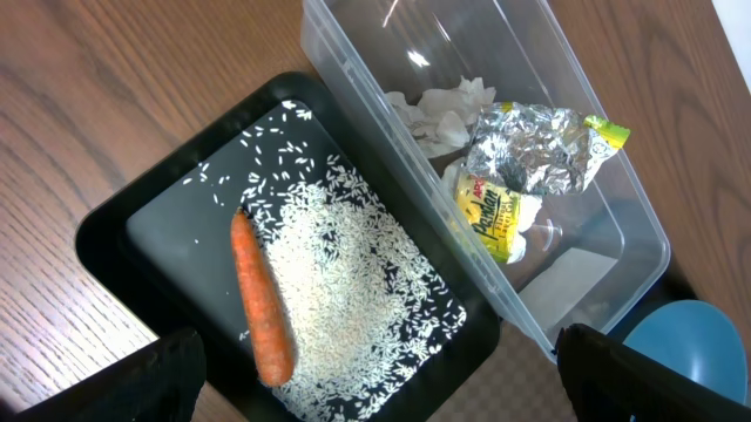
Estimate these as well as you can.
Query: Teleop here — fingers closer to the black tray seen at (162, 293) or the carrot seen at (262, 304)?
Result: the carrot
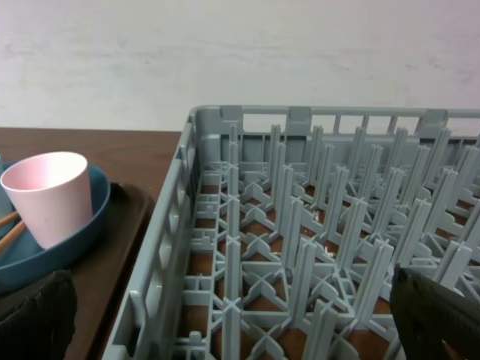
Query: Teleop here — fingers closer to the cup seen at (63, 193) or the wooden chopstick seen at (12, 235)?
Result: the cup
